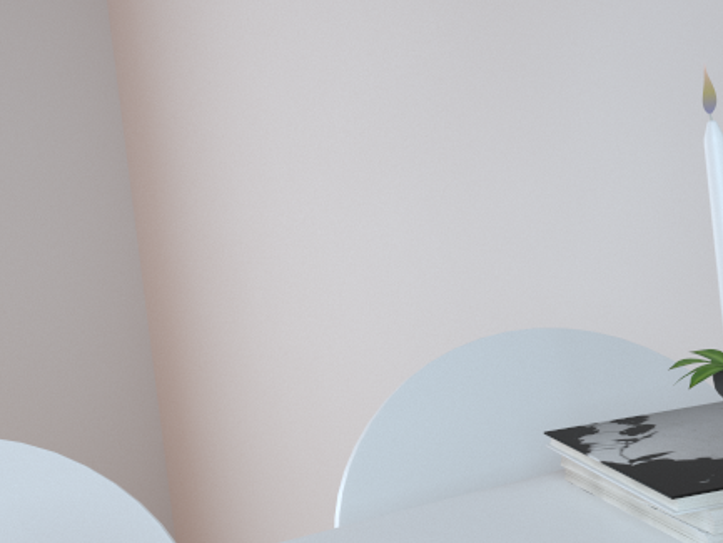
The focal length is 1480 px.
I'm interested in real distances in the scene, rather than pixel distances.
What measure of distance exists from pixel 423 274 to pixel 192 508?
1277 mm

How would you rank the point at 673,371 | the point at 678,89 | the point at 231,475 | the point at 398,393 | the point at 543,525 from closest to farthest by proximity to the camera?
the point at 543,525, the point at 398,393, the point at 673,371, the point at 678,89, the point at 231,475

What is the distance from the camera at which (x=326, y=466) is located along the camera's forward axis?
2627 millimetres

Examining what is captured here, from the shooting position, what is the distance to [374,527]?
1103 mm

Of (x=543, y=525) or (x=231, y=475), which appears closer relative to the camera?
(x=543, y=525)

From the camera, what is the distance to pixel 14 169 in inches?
128

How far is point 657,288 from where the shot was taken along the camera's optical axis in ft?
5.65

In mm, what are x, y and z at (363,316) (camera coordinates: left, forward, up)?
(-3, 2413, -72)

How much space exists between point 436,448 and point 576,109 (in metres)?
0.66

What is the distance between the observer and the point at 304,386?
2.66 metres

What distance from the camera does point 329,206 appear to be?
246 centimetres

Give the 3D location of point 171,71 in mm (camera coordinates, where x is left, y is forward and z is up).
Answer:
(391, 3035, 413)

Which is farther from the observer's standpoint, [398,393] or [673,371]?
[673,371]

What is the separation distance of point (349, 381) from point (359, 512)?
127cm

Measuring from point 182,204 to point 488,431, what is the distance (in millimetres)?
1864

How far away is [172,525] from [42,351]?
1.65 feet

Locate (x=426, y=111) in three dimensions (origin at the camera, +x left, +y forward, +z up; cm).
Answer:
(-9, 213, 23)

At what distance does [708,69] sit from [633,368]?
0.40 meters

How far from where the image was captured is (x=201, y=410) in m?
3.16

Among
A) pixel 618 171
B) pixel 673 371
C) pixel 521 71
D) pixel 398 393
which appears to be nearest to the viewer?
pixel 398 393

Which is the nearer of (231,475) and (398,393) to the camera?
(398,393)

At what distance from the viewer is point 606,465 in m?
1.03

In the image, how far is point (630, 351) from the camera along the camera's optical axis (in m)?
1.36
